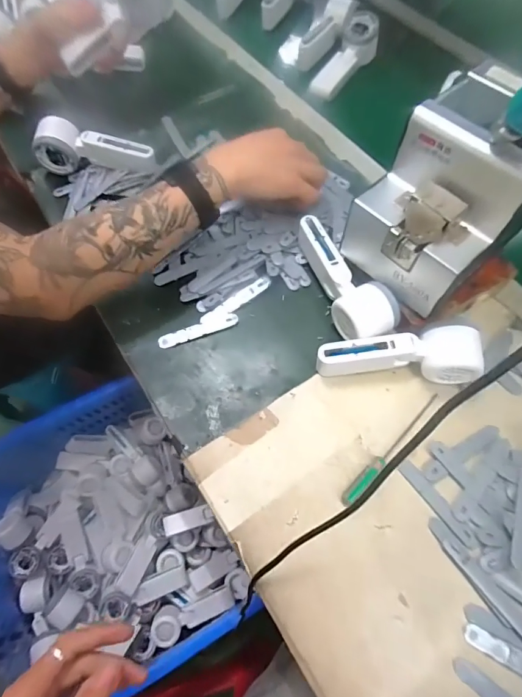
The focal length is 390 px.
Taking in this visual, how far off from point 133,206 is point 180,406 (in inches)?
8.15

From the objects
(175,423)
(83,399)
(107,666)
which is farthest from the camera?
(83,399)

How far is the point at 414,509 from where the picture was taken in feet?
1.21

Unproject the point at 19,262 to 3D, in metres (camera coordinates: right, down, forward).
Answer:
(-0.216, -0.077, 0.347)

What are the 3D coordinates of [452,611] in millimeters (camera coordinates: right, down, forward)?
(164, 225, 332)

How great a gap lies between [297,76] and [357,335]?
0.52 metres

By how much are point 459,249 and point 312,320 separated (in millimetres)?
171

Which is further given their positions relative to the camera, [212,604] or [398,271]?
[212,604]

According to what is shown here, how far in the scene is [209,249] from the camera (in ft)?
1.56

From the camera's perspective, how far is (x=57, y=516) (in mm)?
776

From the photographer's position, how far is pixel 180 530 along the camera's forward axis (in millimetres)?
782

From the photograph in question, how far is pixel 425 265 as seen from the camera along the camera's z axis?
0.36m

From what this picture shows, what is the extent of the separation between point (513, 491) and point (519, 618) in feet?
0.33

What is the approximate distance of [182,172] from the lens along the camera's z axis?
15.48 inches

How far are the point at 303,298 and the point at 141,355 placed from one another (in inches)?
7.87

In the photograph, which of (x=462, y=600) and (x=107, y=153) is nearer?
(x=462, y=600)

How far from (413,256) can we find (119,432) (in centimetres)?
72.6

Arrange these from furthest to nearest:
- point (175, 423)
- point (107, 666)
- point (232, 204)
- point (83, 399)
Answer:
1. point (83, 399)
2. point (232, 204)
3. point (175, 423)
4. point (107, 666)

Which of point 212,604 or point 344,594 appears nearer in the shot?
point 344,594

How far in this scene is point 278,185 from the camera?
42.8cm

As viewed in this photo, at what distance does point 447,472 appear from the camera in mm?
378

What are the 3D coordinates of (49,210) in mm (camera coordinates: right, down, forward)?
(-288, -188, 529)

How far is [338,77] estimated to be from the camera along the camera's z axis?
0.62 metres
